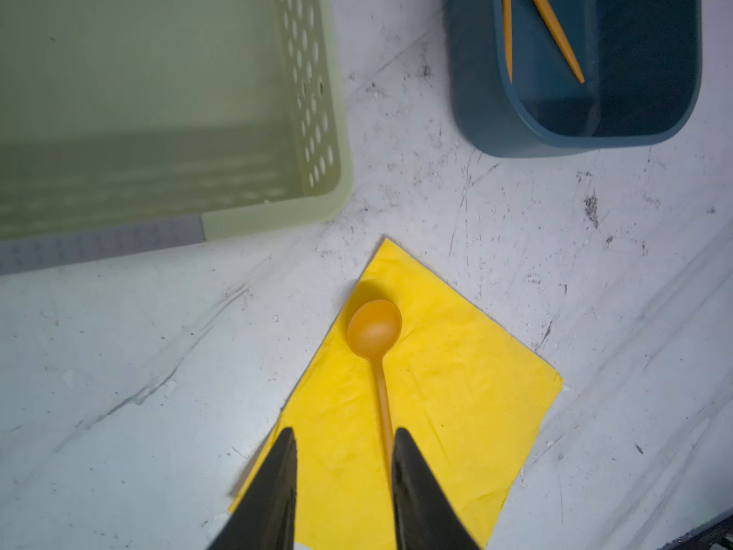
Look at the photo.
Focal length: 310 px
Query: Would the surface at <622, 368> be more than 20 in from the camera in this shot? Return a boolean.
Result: false
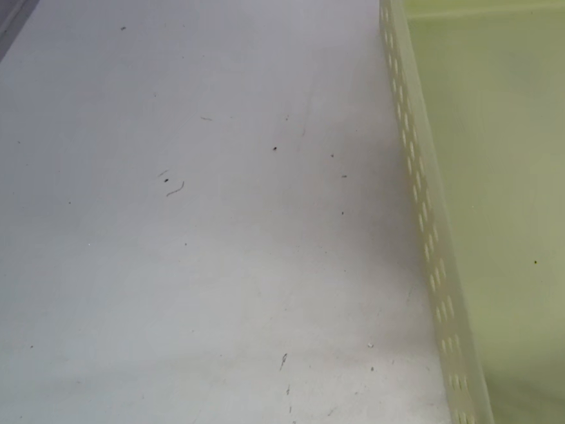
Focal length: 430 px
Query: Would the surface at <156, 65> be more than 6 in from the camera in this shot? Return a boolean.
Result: true
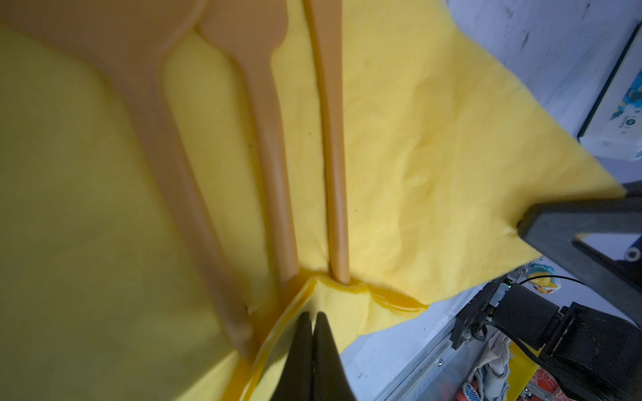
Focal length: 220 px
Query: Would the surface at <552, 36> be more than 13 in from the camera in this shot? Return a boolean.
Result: false
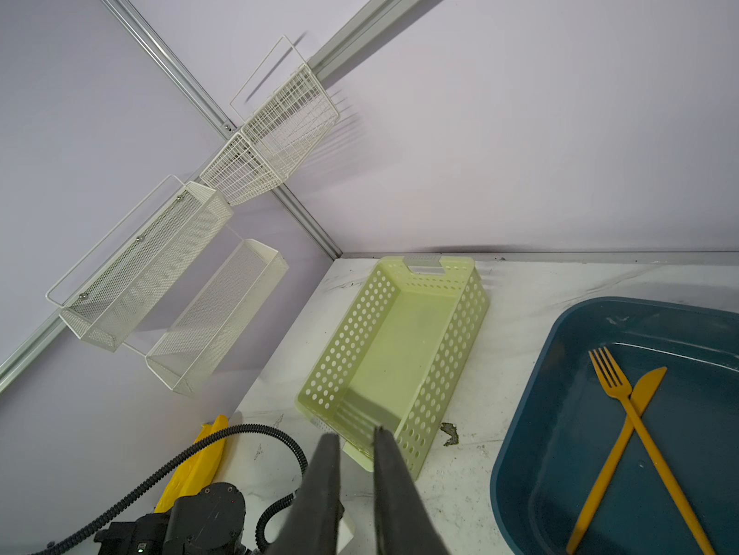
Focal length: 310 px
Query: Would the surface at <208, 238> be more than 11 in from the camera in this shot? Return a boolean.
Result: true
